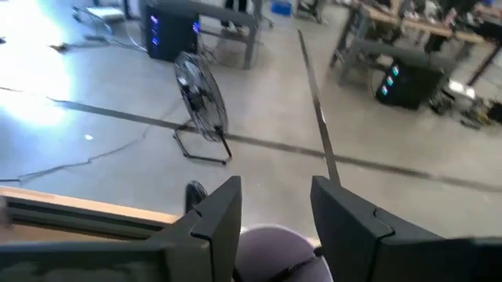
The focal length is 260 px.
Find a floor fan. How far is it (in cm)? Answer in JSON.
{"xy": [198, 85], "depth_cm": 138.3}
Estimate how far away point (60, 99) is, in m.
1.766
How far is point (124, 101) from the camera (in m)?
1.900
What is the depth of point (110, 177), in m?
1.357
